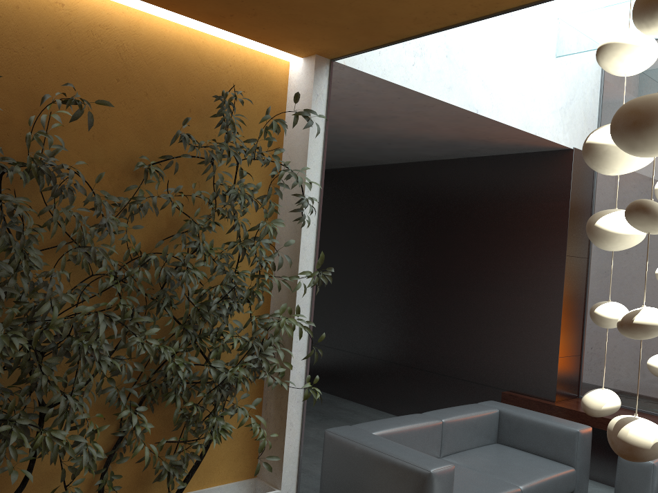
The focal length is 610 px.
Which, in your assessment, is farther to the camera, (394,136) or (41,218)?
(394,136)

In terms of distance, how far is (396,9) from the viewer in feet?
9.57

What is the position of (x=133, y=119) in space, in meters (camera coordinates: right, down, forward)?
(-1.02, -0.66, 3.19)

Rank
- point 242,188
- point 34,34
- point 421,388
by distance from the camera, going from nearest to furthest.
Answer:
point 34,34
point 242,188
point 421,388

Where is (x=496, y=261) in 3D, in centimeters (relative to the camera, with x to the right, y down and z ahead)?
(173, 15, 630)

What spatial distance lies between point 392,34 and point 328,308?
5.32m

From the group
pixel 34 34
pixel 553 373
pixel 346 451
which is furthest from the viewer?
pixel 553 373

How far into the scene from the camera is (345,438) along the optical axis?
12.9 ft

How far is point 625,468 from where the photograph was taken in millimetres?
3979

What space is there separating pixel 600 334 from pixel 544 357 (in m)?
0.62

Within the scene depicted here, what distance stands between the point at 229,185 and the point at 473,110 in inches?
84.4

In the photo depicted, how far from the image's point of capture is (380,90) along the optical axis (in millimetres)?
4331

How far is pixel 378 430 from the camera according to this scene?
412 cm

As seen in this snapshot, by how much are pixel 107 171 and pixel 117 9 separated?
0.82 metres

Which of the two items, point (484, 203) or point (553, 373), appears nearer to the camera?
point (553, 373)

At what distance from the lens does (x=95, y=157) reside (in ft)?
10.1

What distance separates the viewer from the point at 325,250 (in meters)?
8.30

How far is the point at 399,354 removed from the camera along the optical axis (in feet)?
23.6

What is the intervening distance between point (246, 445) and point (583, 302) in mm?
3844

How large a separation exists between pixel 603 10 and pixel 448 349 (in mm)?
3608

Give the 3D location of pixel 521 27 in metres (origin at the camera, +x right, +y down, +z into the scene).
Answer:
(1.61, -1.83, 5.11)

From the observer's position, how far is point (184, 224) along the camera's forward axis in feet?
10.2

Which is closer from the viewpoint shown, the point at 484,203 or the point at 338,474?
the point at 338,474
